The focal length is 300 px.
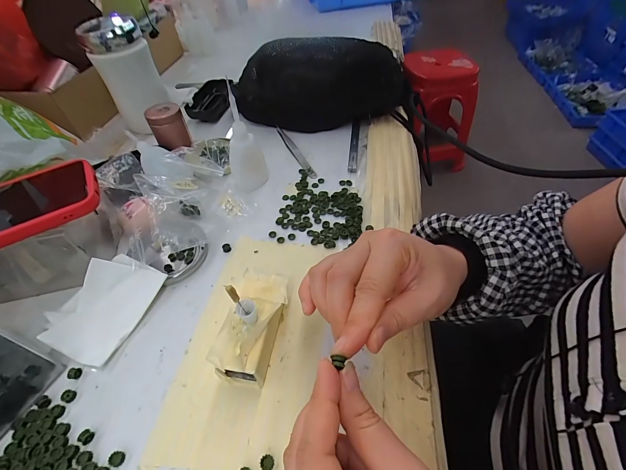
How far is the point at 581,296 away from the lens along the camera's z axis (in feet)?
0.753

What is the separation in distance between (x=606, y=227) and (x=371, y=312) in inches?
10.78

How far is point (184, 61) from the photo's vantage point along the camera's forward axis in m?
0.722

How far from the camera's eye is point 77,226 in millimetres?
279

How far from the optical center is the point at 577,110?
5.884 feet

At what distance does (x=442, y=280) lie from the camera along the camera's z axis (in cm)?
20.1

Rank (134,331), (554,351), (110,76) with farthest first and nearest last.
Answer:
(110,76), (134,331), (554,351)

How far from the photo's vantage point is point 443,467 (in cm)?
19.7

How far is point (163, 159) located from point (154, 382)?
0.245m

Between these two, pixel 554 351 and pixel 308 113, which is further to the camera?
pixel 308 113

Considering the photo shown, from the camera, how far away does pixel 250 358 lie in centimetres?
21.3

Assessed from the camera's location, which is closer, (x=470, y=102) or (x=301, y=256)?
(x=301, y=256)

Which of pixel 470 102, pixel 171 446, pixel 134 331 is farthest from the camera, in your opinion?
pixel 470 102

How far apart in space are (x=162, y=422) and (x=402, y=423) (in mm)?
171

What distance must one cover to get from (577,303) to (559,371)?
0.053m

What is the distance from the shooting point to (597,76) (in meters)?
2.016

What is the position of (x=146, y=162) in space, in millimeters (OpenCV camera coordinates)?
(-203, -89, 371)

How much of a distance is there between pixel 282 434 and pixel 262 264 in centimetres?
14.8

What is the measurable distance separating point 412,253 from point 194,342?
0.193 meters

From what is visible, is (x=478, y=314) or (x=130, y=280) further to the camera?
(x=130, y=280)

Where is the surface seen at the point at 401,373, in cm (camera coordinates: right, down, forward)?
(6.8, 10.6, 23.2)

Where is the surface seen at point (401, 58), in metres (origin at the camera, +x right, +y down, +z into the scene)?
(0.193, -0.384, 0.660)

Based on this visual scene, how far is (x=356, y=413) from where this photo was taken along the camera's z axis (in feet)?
0.489
